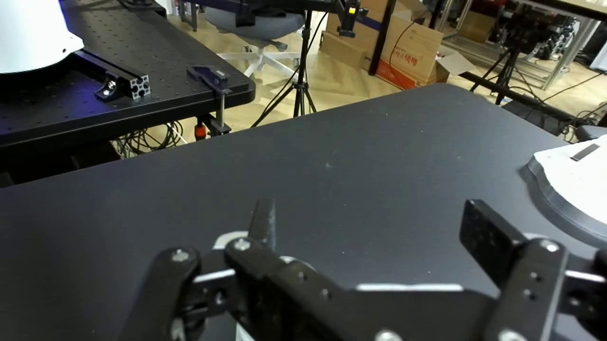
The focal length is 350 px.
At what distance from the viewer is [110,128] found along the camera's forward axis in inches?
18.97

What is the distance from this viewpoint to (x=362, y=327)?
72 millimetres

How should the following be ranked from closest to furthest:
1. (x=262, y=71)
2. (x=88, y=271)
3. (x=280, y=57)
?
(x=88, y=271), (x=280, y=57), (x=262, y=71)

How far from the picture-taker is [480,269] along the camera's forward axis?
0.36 metres

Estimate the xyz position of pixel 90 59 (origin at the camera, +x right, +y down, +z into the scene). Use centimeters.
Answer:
(-31.8, -16.8, 51.7)

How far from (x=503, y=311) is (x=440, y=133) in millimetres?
532

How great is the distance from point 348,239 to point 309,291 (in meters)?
0.29

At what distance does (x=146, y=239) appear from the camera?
1.080 feet

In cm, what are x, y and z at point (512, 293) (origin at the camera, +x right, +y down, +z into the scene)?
(5.1, 3.0, 8.5)

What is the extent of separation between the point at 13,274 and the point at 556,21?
486.8cm

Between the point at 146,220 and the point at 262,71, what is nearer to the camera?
the point at 146,220

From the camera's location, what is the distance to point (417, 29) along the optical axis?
2.28 meters

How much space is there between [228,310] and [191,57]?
2.034 ft

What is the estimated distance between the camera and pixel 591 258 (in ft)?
1.29

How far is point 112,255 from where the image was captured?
31.0 centimetres

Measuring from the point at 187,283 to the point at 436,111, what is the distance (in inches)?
24.22

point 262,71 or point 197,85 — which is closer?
point 197,85

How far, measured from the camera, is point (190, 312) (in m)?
0.10

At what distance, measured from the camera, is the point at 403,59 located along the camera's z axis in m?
2.43

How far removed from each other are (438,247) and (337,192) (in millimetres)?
127

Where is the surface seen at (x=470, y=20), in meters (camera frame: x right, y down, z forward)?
(1.872, -1.718, 3.936)

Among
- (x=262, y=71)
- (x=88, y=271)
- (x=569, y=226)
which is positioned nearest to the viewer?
(x=88, y=271)

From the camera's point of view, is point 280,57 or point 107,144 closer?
point 107,144
